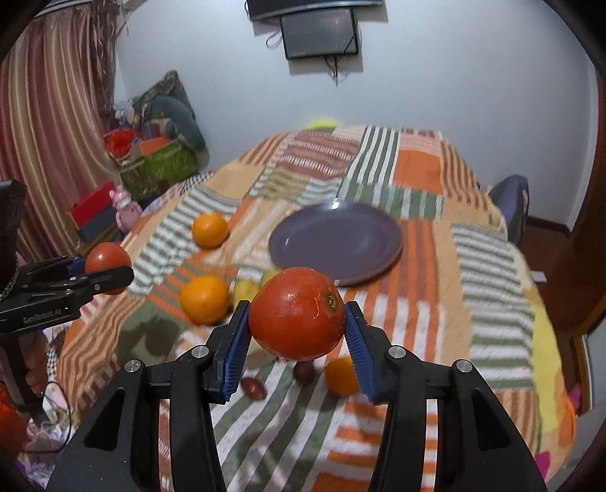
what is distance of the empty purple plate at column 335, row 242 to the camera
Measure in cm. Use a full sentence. The depth of the empty purple plate at column 335, row 242 is 34cm.
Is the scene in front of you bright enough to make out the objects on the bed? Yes, it's bright enough
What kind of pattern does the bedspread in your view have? Patchwork of striped blocks
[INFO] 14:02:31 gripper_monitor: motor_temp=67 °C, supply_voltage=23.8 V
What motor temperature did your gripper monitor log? The logged motor temperature was 67 °C.
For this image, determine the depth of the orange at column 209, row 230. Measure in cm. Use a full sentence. The distance between the lens and the orange at column 209, row 230 is 38cm.
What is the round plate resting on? The bed's patterned cover
